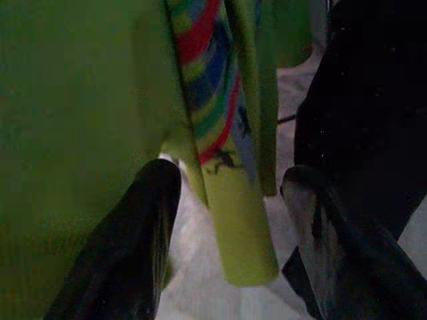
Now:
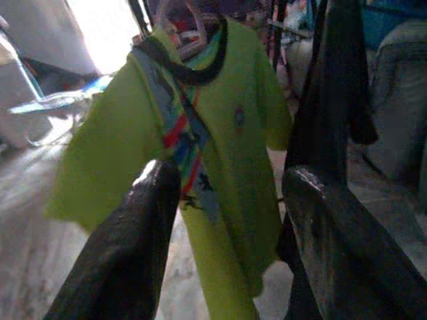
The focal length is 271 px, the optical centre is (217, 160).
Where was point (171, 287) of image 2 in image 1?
hidden
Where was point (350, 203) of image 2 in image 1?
on the gripper
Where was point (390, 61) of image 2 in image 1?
out of view
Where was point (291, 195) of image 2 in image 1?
on the gripper
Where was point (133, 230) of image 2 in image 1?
on the gripper
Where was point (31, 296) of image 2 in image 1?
out of view
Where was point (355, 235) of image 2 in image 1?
on the gripper
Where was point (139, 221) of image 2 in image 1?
on the gripper
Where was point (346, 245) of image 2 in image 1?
on the gripper
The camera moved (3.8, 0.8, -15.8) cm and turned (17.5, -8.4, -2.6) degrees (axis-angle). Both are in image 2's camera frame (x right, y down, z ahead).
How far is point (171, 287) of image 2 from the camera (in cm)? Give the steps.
Same point in image 1: hidden, so can't triangulate
Estimated depth ≈ 84.0 cm
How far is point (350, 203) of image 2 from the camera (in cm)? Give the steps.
Same point in image 1: it moves with the camera, so can't triangulate
Estimated depth ≈ 7.0 cm
